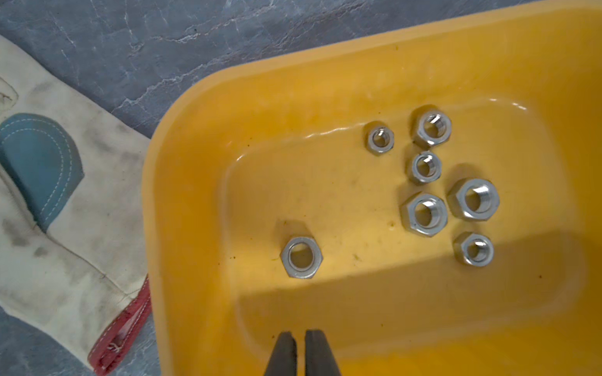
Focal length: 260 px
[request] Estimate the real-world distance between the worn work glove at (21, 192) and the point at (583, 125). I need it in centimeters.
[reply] I'd say 35.4 centimeters.
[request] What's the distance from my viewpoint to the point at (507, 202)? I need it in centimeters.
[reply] 17.2 centimeters, roughly.
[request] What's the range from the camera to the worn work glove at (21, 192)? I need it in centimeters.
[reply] Around 17.2 centimeters.
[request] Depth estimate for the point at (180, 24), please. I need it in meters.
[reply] About 0.198 meters from the camera.
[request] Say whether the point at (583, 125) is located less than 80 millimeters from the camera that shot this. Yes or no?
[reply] no
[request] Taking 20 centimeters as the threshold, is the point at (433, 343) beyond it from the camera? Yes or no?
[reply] no
